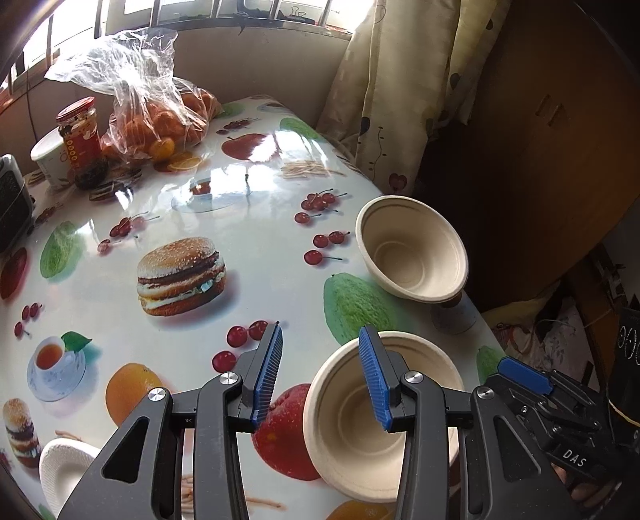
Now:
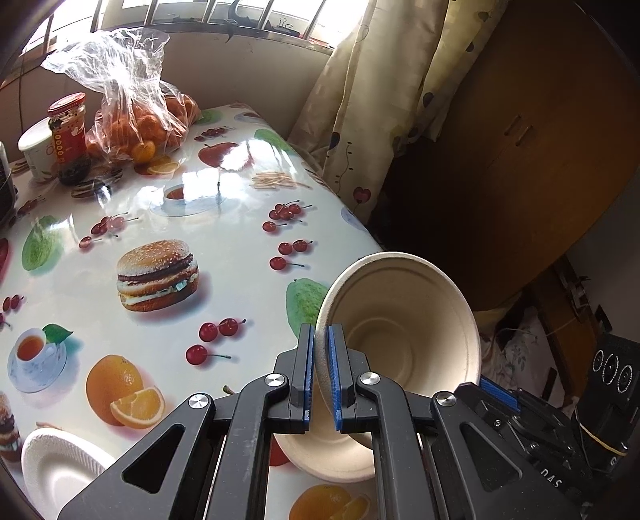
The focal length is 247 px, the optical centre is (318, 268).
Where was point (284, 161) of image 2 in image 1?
[314, 149]
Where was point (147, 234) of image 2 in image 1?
[169, 233]
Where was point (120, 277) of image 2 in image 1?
[140, 280]
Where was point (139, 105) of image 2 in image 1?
[153, 103]
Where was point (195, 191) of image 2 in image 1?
[220, 185]
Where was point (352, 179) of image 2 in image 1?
[386, 166]
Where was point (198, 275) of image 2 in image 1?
[225, 274]
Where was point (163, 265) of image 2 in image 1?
[186, 265]
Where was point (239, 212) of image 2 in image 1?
[269, 204]
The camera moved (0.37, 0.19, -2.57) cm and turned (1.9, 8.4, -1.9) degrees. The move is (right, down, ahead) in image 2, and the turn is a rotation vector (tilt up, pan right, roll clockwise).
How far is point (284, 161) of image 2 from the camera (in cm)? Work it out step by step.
Match in image 1: (314, 149)
Lens distortion: too large to triangulate
Depth ≈ 39.8 cm
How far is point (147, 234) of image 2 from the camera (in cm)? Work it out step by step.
Match in image 1: (169, 233)
Lens distortion: too large to triangulate
Depth ≈ 23.5 cm
